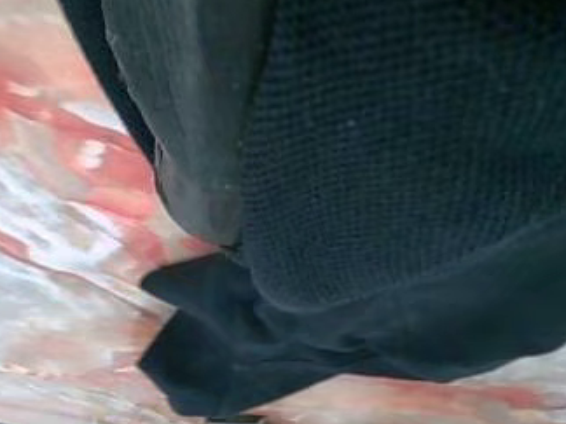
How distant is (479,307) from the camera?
0.326 metres

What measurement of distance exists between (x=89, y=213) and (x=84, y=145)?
54 millimetres

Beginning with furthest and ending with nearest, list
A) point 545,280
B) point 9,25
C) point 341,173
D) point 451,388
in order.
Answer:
point 451,388 → point 545,280 → point 9,25 → point 341,173

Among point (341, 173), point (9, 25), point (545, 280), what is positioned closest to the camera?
point (341, 173)

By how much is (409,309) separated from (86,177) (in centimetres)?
15.7

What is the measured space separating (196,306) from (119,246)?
0.162 ft

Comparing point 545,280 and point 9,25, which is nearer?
point 9,25

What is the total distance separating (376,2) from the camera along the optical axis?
75 millimetres

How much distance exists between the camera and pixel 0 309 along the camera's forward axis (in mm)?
454

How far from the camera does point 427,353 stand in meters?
0.342

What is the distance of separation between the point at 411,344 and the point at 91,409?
446 millimetres

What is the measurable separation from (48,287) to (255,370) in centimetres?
13.7

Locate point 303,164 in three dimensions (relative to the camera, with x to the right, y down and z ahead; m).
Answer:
(0.002, -0.004, 0.068)

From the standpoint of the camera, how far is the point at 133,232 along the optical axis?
0.332m

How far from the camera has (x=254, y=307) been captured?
32.5 cm

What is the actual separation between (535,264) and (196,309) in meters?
0.159

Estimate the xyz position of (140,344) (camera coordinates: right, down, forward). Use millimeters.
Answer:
(-100, 93, 479)

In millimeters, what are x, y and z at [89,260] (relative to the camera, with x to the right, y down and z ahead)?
(-103, 26, 367)

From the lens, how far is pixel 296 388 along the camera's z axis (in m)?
0.399

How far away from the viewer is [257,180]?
0.070 m

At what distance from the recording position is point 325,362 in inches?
14.40

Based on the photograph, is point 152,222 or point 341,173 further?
point 152,222

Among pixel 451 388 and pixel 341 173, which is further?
pixel 451 388
